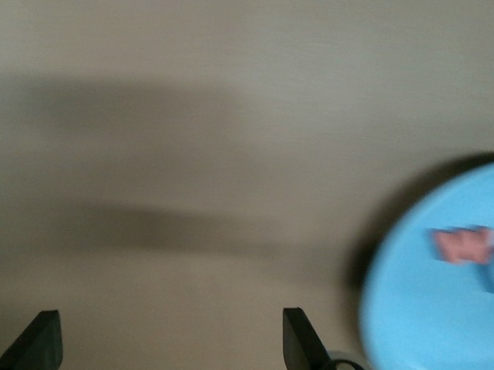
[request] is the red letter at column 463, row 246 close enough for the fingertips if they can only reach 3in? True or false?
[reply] false
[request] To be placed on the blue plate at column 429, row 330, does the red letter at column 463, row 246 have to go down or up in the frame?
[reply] down
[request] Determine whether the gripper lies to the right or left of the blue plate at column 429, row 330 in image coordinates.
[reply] left
